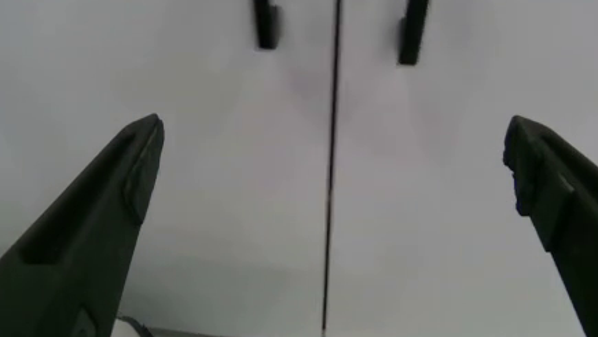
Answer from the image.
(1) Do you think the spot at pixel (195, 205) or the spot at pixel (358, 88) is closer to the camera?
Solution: The spot at pixel (358, 88)
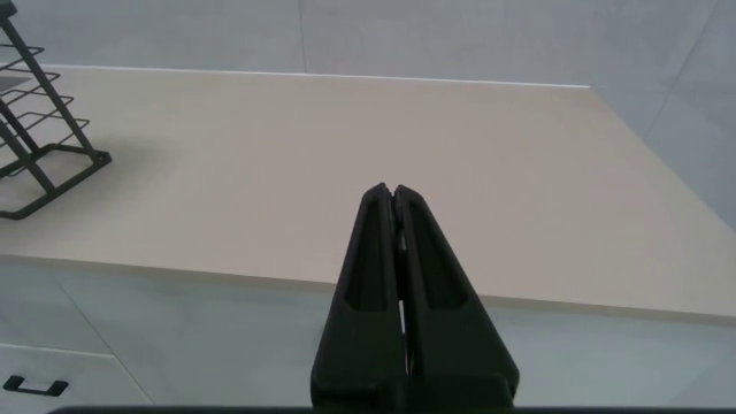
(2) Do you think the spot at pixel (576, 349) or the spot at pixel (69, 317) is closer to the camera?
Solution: The spot at pixel (576, 349)
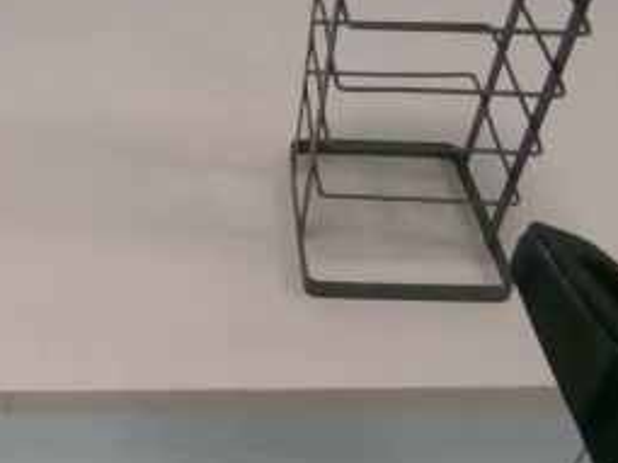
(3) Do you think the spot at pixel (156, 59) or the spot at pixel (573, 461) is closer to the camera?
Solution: The spot at pixel (573, 461)
